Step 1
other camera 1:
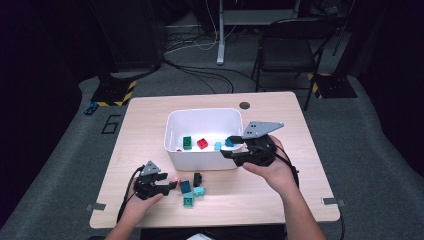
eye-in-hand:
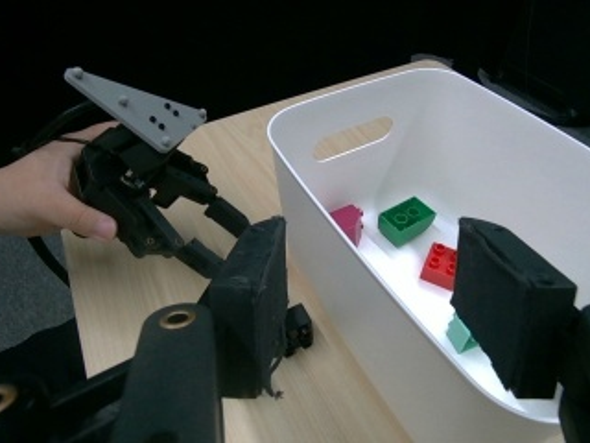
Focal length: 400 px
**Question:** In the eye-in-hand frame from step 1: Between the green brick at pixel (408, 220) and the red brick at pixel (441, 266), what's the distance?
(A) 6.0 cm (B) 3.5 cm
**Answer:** (A)

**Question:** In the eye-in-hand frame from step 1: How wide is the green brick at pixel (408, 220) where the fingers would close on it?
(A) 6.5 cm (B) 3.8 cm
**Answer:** (B)

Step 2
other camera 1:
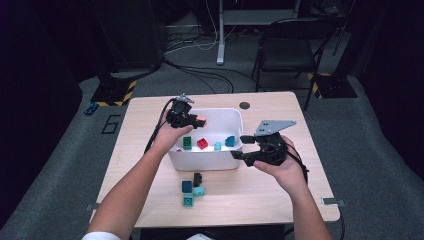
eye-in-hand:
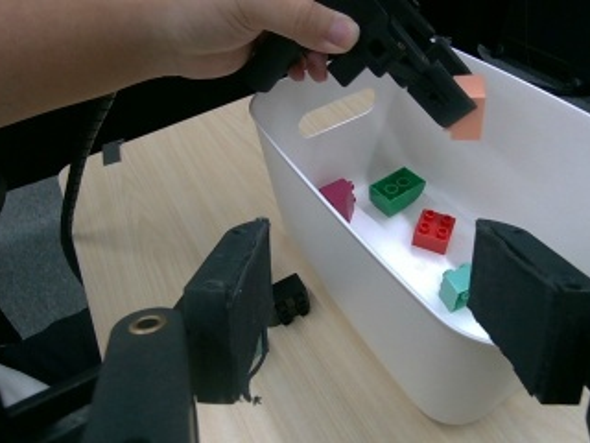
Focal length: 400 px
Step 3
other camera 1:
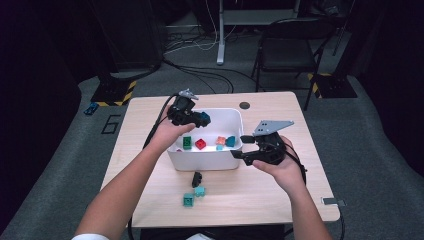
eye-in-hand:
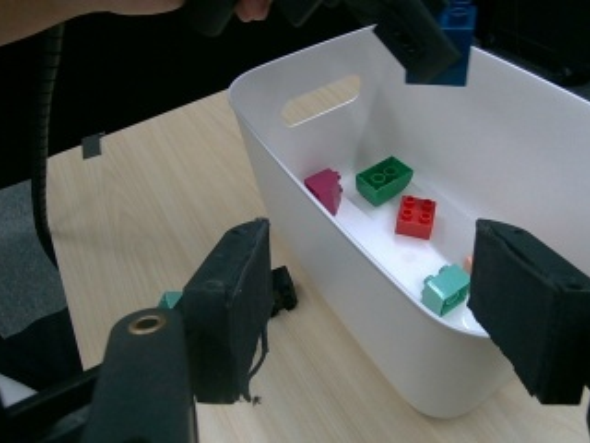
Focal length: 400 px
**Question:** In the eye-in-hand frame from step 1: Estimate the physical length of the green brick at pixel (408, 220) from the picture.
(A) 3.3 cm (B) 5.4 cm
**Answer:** (B)

